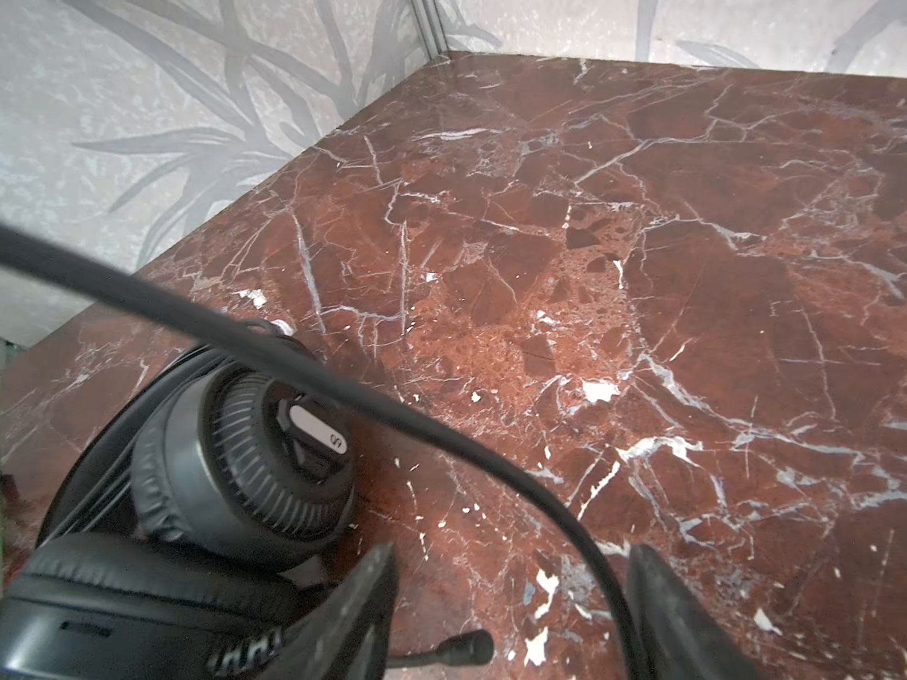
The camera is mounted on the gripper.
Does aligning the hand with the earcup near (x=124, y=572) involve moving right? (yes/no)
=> No.
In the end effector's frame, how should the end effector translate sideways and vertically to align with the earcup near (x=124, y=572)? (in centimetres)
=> 13.5 cm to the left; 4.3 cm down.
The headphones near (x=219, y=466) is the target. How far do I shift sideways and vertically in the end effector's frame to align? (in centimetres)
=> 11.4 cm to the left; 2.4 cm down.
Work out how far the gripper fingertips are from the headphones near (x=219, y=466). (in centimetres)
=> 12.9 cm.
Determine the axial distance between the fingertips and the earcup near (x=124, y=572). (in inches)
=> 1.1 in.
